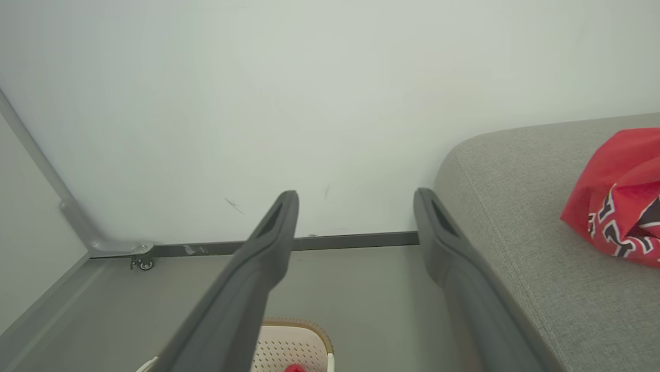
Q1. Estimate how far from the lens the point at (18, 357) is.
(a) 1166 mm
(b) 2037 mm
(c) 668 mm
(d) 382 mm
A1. c

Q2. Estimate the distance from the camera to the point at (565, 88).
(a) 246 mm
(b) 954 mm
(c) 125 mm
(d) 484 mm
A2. d

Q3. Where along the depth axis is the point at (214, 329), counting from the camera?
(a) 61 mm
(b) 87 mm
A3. a

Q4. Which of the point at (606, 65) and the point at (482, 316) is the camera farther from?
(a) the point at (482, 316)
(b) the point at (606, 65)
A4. b

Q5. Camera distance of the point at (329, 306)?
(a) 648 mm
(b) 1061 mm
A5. a

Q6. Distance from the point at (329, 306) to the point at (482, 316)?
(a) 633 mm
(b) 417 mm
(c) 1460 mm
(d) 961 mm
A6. a

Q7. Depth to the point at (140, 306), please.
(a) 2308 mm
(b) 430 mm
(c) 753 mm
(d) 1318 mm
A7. c

